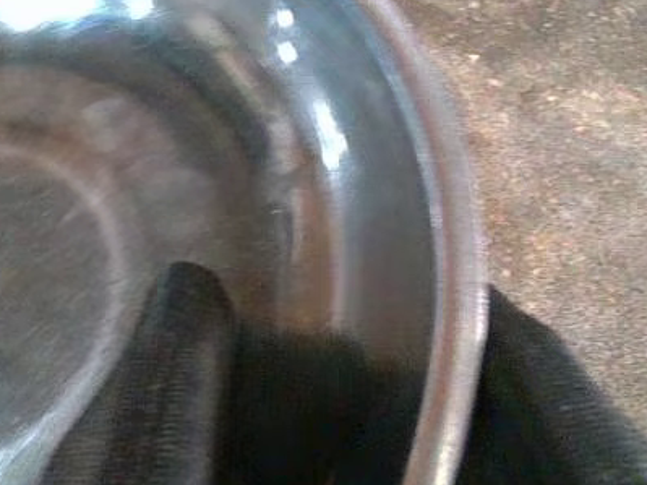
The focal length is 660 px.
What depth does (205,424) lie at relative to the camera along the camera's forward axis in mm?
66

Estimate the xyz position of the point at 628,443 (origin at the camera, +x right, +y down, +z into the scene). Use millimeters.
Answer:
(29, 19, 67)

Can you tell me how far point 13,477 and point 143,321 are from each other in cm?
4.4

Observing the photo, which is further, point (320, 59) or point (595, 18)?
point (595, 18)

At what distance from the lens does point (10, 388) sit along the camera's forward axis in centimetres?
10.9

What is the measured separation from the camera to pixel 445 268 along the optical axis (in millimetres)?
80

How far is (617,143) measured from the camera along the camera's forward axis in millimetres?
137

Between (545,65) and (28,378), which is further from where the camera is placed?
(545,65)

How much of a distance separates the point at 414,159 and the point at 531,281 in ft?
0.140

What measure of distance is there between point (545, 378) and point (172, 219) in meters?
0.075

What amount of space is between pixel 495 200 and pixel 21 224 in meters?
0.090

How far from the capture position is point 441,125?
0.297ft

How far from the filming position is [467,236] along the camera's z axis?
3.24 inches

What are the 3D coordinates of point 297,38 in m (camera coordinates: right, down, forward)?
(-0.005, -0.036, 0.116)

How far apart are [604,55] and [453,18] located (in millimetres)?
33

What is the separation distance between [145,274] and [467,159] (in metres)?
0.062

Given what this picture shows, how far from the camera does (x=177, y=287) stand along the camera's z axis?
0.090 m

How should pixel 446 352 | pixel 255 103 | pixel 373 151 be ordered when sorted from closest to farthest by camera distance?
pixel 446 352 → pixel 373 151 → pixel 255 103

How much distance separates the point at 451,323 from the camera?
76 mm

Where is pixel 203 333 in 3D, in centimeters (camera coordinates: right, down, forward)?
(-1.4, 1.1, 7.7)

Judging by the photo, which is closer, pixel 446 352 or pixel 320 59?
pixel 446 352

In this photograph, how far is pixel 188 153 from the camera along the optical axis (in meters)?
0.129

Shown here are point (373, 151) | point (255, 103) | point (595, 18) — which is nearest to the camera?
point (373, 151)
